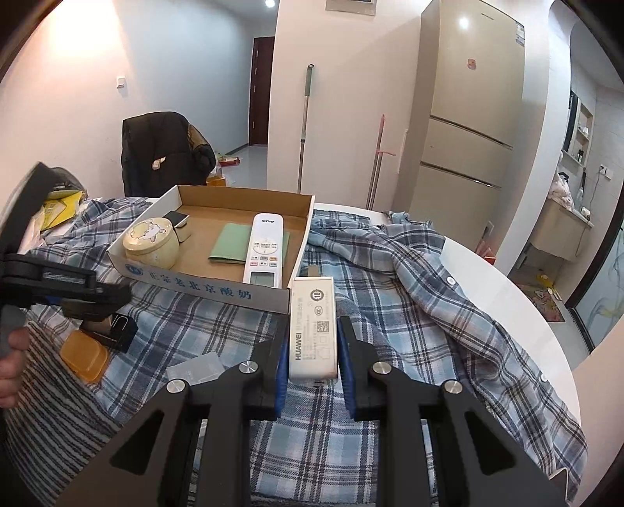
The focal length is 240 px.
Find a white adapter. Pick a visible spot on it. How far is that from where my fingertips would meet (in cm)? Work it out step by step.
Where the fingertips would meet: pixel (313, 326), depth ≈ 12.9 cm
White adapter: pixel (312, 330), depth ≈ 10.0 cm
Forward = object depth - fingertip depth = 10.0 - 12.9 = -2.9 cm
Right of the fingertips ≈ 0.0 cm
Down from the fingertips ≈ -0.7 cm
Total distance = √(forward² + right² + down²) = √((-2.9)² + 0.0² + (-0.7)²) = 3.0 cm
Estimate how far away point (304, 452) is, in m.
0.129
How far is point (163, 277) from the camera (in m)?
0.221
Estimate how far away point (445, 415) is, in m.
0.052
